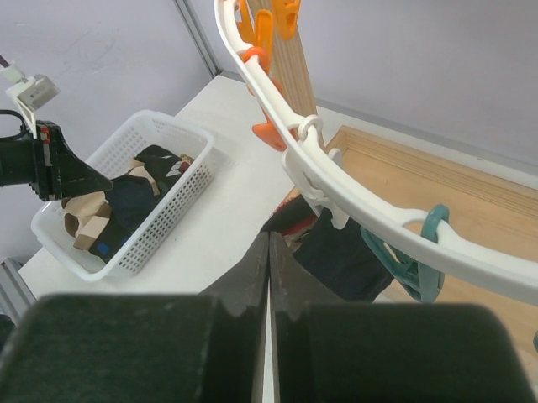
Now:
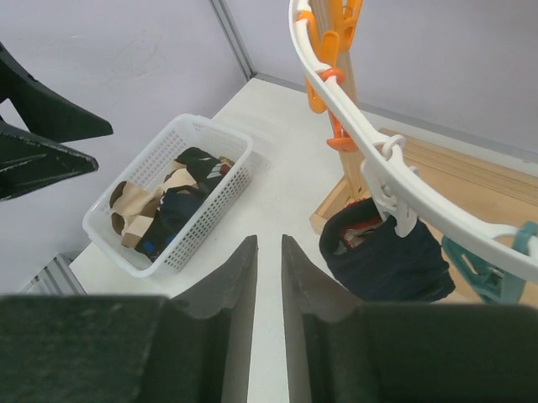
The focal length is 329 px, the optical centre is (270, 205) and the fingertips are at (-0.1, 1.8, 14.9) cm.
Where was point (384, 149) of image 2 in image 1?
[299, 132]
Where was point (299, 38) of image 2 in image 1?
[224, 18]
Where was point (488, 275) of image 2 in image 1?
[410, 264]
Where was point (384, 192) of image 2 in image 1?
[311, 184]
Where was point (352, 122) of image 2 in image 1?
[267, 104]
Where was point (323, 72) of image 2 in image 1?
[245, 52]
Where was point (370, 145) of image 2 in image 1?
[283, 128]
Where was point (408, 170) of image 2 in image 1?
[323, 154]
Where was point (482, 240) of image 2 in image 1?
[392, 228]
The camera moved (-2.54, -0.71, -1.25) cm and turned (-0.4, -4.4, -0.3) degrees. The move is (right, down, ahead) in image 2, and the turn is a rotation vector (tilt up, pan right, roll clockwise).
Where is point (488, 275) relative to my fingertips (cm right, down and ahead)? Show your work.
In image 1: (410, 264)
Lens distortion: small
Corrected for the turn = (410, 264) rotated by (0.4, 4.4, 0.3) degrees = (440, 265)
Parallax in x = 440 - 488 = -48 px
Pixels from centre = 440 - 270 = 170 px
Depth = (focal length * move right - pixels from centre * move ahead) / parallax = (329 * (-2.54) - 170 * (-1.25)) / (-48) = (-835.66 - (-212.5)) / (-48) = -623.16 / (-48) = 13.0 cm
Right of the camera: about 8.8 cm
Down from the camera: about 2.8 cm
Offset = (right, down, depth) - fingertips = (8.8, 2.8, 13.0) - (-0.1, 1.8, 14.9) = (8.9, 1.0, -1.9) cm
Between the fingers? no
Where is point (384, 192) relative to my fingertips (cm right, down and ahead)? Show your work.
In image 1: (311, 184)
Lens distortion: small
Corrected for the turn = (311, 184) rotated by (0.4, 4.4, 0.3) degrees = (337, 182)
Parallax in x = 337 - 384 = -47 px
Pixels from centre = 337 - 270 = 67 px
Depth = (focal length * move right - pixels from centre * move ahead) / parallax = (329 * (-2.54) - 67 * (-1.25)) / (-47) = (-835.66 - (-83.75)) / (-47) = -751.91 / (-47) = 16.0 cm
Right of the camera = (x - centre x) * depth / focal length = (384 - 270) * 16.0 / 329 = 5.5 cm
Down from the camera = (y - centre y) * depth / focal length = (192 - 205) * 16.0 / 329 = -0.6 cm
Offset = (right, down, depth) - fingertips = (5.5, -0.6, 16.0) - (-0.1, 1.8, 14.9) = (5.6, -2.4, 1.1) cm
Between the fingers? no
